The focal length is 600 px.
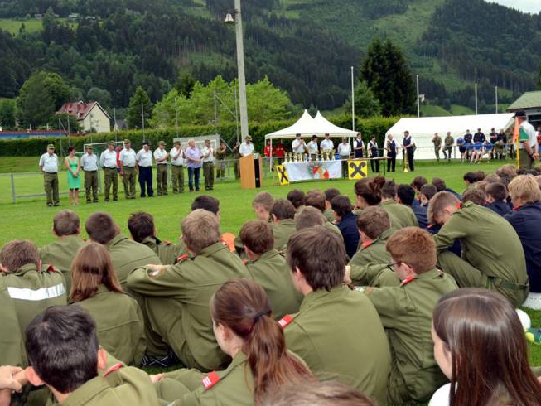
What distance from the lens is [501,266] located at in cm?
616

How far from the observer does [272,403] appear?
1300mm

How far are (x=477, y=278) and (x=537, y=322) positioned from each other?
898mm

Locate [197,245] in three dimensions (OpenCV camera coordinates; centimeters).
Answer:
(-60, 35, 492)

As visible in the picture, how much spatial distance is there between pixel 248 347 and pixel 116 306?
2.18 meters

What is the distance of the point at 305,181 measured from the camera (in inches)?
1005

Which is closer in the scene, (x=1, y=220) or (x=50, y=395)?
(x=50, y=395)

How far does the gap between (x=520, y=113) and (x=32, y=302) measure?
15074 mm

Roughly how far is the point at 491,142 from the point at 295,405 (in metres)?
37.5

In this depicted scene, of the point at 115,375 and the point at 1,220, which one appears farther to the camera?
the point at 1,220

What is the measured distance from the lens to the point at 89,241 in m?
5.41

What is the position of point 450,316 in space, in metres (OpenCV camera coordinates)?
(0.67, 0.43, 2.28)

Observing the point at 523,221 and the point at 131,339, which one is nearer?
the point at 131,339

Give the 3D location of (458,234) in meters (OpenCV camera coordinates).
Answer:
(1.89, 0.31, 6.11)

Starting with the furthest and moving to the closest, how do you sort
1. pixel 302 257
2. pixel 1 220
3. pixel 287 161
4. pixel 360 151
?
pixel 360 151 > pixel 287 161 > pixel 1 220 > pixel 302 257

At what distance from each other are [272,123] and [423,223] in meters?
39.9

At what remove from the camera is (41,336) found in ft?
8.75

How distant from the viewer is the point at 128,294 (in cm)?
546

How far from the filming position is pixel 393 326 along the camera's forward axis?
4408mm

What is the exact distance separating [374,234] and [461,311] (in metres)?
3.74

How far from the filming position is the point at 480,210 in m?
6.23

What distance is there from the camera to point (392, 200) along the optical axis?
334 inches

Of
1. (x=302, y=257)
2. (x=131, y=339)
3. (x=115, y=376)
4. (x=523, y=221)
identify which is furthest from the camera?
(x=523, y=221)
